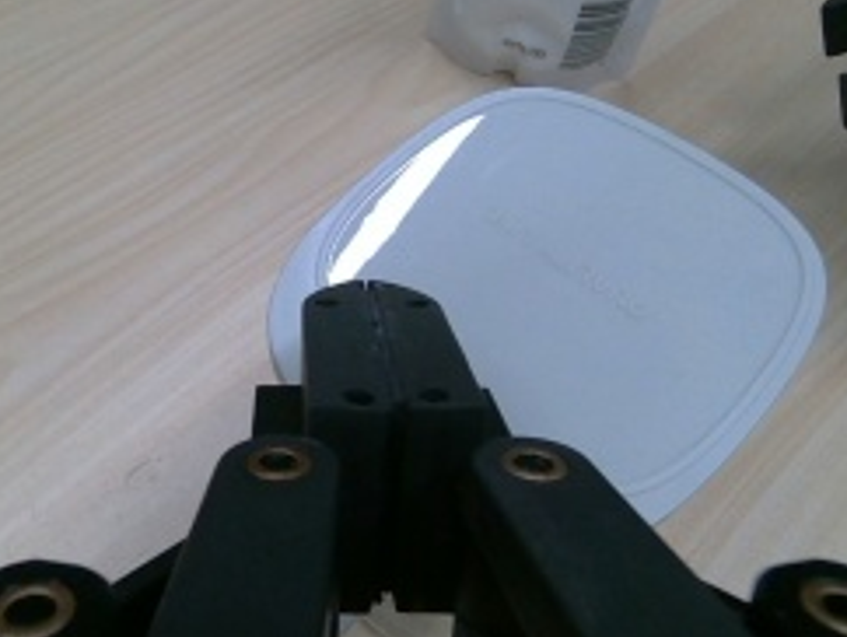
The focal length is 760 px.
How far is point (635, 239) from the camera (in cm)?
12.4
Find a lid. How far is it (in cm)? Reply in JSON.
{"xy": [621, 271], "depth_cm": 12.1}
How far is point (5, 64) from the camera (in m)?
0.338
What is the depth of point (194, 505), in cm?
22.4
